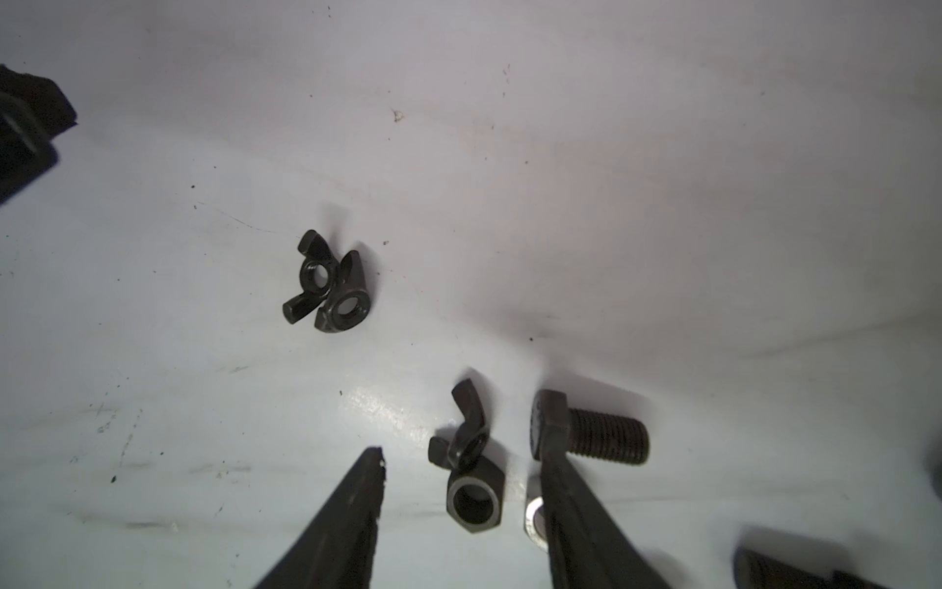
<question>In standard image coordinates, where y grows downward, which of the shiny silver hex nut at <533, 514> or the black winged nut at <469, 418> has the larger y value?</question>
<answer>the shiny silver hex nut</answer>
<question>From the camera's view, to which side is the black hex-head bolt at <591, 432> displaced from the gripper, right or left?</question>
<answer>right</answer>
